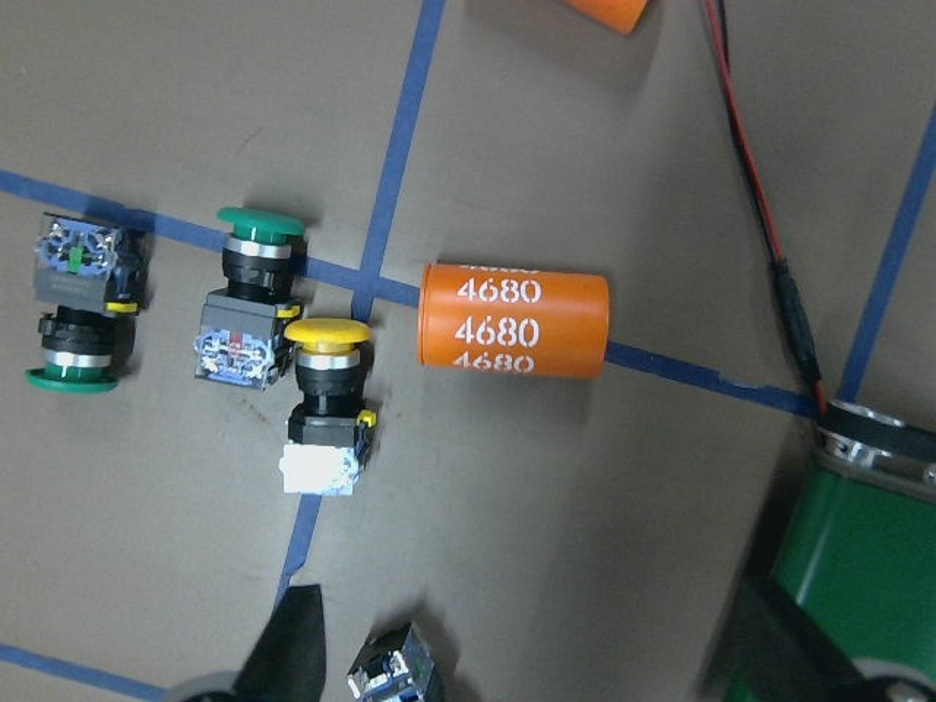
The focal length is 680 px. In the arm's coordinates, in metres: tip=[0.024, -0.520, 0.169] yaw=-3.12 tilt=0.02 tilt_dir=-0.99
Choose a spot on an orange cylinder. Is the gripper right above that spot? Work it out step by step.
Orange cylinder: pixel (495, 321)
Spot straight below the gripper: (503, 434)
Error right in the image ≈ -0.003 m
Error up in the image ≈ 0.059 m
Image right, in the arm's axes = (cos(yaw), sin(yaw)) = (cos(-3.12), sin(-3.12)) = (-1.000, -0.022)
Image up, in the arm's axes = (-sin(yaw), cos(yaw)) = (0.022, -1.000)
Move = error right × image right + error up × image up = -0.003 × (-1.000, -0.022) + 0.059 × (0.022, -1.000) = (0.004, -0.059) m
New position = tip + move = (0.024, -0.520) + (0.004, -0.059) = (0.028, -0.579) m
Distance to move = √(0.004² + (-0.059)²) = 0.059 m
Lined up (within 0.02 m)? 0.059 ≥ 0.02, so no
